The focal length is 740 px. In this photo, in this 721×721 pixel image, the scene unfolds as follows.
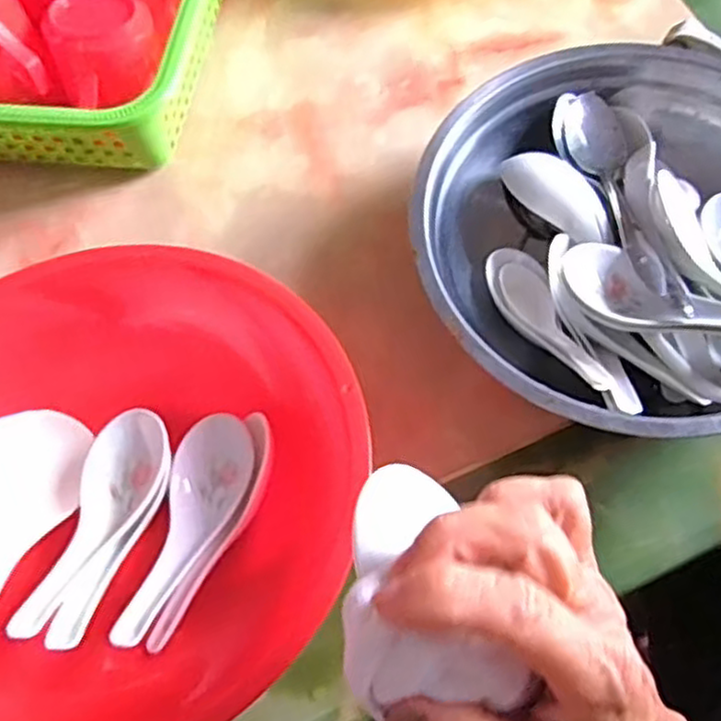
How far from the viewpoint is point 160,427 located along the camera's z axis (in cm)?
42.2

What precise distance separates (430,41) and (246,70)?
0.141 meters

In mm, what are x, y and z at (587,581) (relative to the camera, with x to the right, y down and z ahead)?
(75, 73, 233)

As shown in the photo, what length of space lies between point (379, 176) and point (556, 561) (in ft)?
1.169

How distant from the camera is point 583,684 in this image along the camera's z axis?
0.210 meters

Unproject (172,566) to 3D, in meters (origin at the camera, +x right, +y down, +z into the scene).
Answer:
(-0.092, 0.104, 0.390)

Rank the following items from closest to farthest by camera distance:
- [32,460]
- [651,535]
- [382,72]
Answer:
[651,535] → [32,460] → [382,72]

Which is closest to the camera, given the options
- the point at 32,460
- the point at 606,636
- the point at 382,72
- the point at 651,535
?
the point at 606,636

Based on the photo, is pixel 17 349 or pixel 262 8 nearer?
pixel 17 349

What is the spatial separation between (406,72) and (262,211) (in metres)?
0.159

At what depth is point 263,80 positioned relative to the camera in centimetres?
57.1

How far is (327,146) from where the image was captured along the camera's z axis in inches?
21.18

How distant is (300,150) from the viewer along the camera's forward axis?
539 mm

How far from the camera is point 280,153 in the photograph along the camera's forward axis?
1.772ft

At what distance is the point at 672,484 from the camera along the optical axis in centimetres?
39.7

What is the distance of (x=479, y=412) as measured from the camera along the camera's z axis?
1.424ft

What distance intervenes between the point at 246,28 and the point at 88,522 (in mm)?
393

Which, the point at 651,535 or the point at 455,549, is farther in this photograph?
the point at 651,535

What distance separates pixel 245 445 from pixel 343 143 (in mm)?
241

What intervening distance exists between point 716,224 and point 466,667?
33.7cm

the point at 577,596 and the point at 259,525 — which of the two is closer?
the point at 577,596

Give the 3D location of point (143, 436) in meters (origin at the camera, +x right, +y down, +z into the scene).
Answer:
(-0.114, 0.042, 0.424)

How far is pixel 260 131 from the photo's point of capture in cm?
55.2
